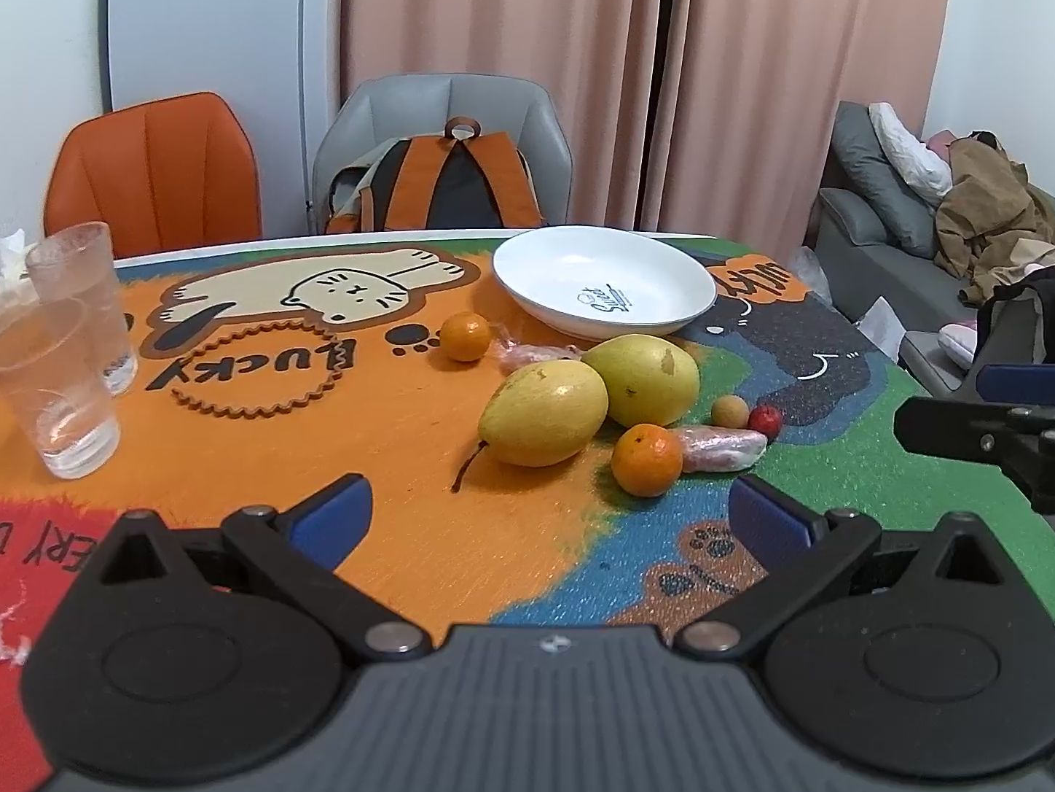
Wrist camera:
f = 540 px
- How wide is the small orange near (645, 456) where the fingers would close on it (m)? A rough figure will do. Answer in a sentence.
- The estimated width of the small orange near (645, 456) is 0.04 metres.
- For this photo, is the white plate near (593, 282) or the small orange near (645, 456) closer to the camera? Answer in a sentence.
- Of the small orange near (645, 456) and the white plate near (593, 282), the one nearer the lens is the small orange.
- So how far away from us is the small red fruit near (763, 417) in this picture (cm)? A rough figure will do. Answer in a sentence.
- The small red fruit near (763, 417) is at a depth of 37 centimetres.
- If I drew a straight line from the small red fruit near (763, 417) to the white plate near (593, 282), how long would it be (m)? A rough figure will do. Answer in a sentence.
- Taking depth into account, the small red fruit near (763, 417) and the white plate near (593, 282) are 0.24 metres apart.
